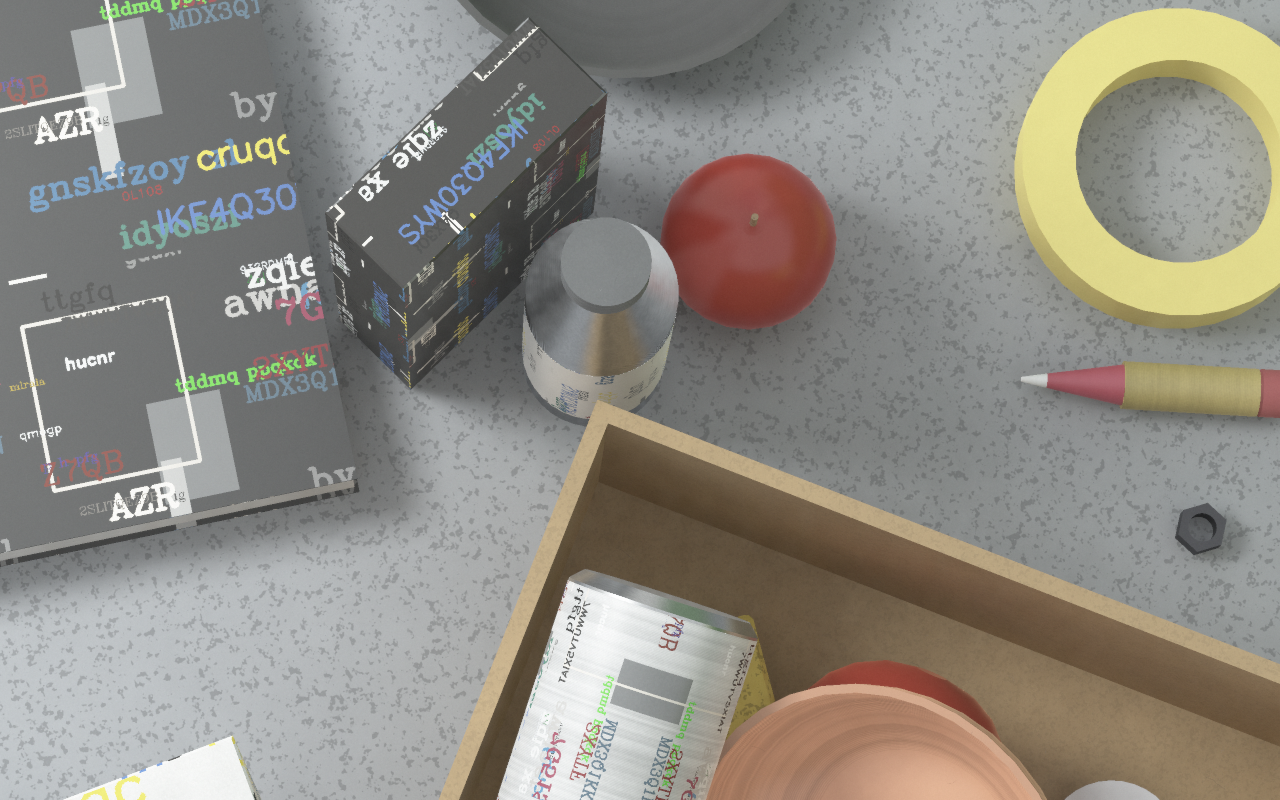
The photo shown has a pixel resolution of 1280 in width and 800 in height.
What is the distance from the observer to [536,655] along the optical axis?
5.325ft

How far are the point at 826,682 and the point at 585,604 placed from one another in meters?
0.119

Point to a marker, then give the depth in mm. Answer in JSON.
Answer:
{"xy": [1173, 388], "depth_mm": 1635}

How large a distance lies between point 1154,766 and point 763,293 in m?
0.221

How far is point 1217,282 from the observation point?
163.6cm

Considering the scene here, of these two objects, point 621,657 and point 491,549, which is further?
point 491,549

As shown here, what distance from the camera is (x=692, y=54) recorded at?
1.642 meters

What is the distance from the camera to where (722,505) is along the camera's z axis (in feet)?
5.206

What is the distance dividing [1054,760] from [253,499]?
0.989 feet

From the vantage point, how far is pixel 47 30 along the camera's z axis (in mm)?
1633

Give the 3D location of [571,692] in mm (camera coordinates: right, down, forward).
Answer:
(-22, 95, 1475)

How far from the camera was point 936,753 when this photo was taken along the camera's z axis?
1.509 m

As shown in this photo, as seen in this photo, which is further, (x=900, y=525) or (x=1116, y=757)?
(x=1116, y=757)

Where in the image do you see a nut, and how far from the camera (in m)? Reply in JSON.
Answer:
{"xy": [1208, 515], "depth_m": 1.637}

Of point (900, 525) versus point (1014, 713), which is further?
point (1014, 713)

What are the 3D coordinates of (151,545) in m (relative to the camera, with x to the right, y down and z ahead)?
(-0.176, 0.052, 1.628)

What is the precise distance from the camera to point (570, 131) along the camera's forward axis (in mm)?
1488

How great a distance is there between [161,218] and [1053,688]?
362 mm

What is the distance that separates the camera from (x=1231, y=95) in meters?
1.671
